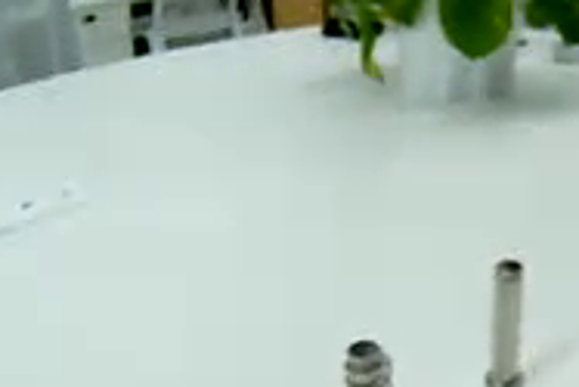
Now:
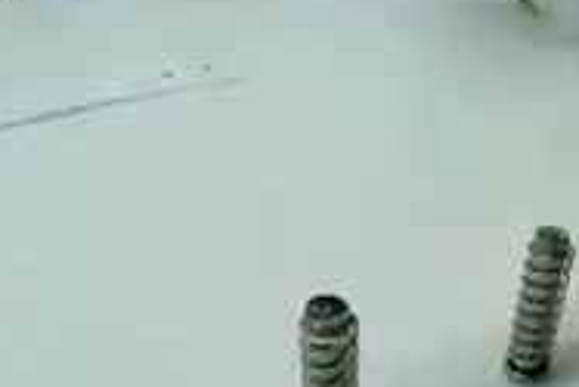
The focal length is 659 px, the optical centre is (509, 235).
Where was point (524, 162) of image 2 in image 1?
[381, 242]
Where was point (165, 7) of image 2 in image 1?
[29, 126]
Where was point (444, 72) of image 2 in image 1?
[299, 158]
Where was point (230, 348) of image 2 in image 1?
out of view
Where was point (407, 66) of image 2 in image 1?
[262, 157]
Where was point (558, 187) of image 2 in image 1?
[416, 263]
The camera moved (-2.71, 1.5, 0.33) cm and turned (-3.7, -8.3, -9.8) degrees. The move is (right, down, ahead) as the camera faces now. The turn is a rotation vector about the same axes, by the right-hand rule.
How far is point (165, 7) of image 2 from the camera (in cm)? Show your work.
Match in image 1: (29, 126)
Lens distortion: too large to triangulate
Estimated depth ≈ 66.6 cm
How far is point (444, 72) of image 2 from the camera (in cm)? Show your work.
Match in image 1: (299, 158)
Lens distortion: too large to triangulate
Estimated depth ≈ 54.1 cm
